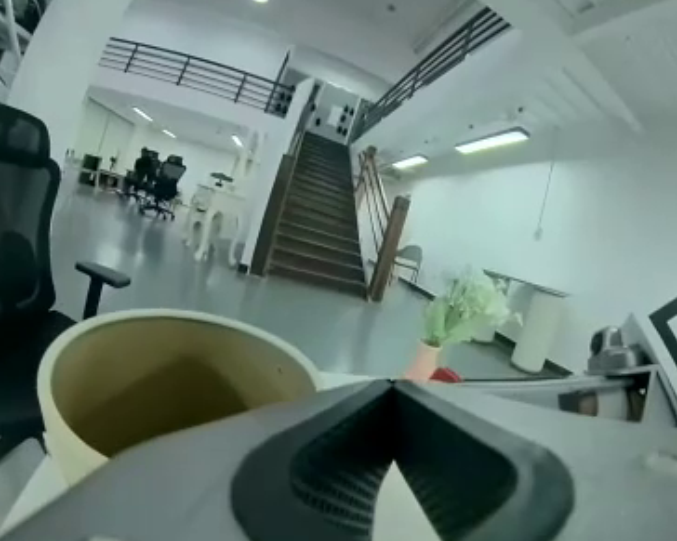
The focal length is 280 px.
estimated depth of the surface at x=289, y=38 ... 4623 mm
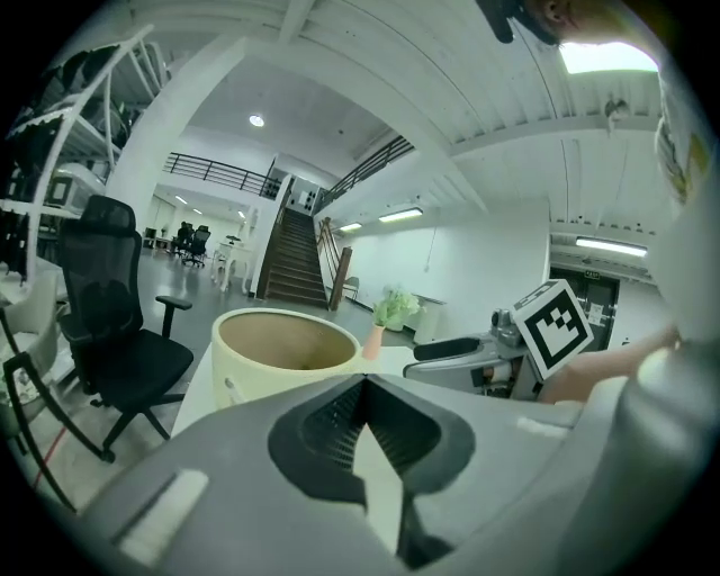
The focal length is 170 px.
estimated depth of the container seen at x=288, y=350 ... 266 mm
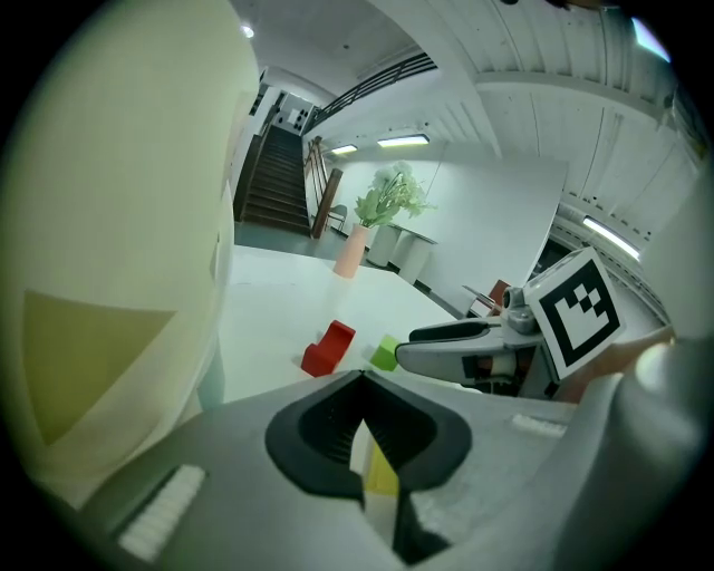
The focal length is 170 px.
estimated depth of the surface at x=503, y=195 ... 1632 mm
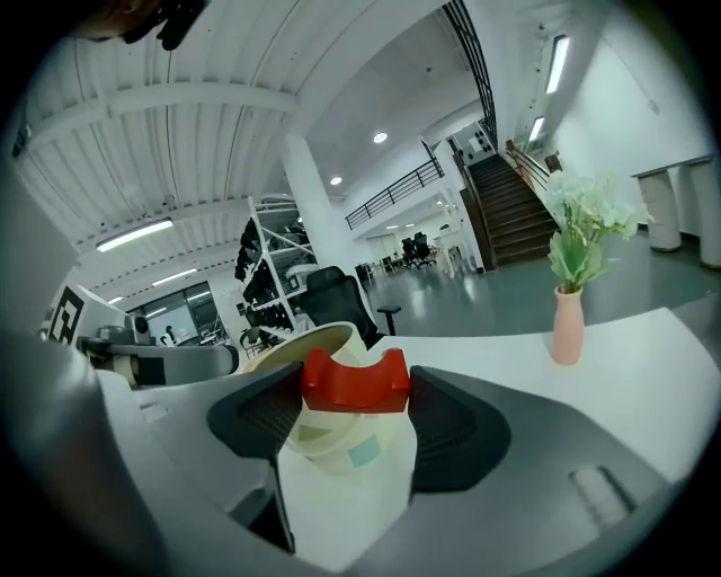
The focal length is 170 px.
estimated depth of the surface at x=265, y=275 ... 1416 mm
